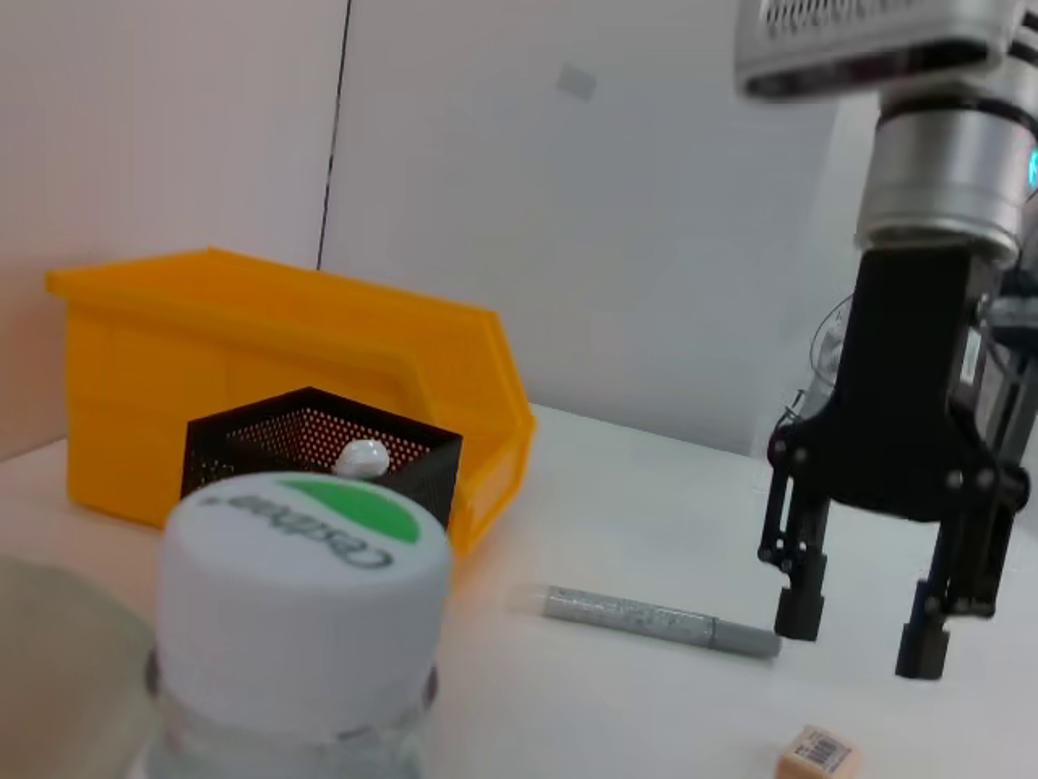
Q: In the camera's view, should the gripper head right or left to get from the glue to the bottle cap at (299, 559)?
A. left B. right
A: A
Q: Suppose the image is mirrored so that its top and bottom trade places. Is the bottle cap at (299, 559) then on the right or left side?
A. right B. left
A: B
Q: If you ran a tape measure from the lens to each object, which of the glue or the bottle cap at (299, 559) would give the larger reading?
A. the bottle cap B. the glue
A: B
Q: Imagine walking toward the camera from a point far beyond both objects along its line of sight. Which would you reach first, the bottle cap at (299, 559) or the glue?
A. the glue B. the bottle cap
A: A
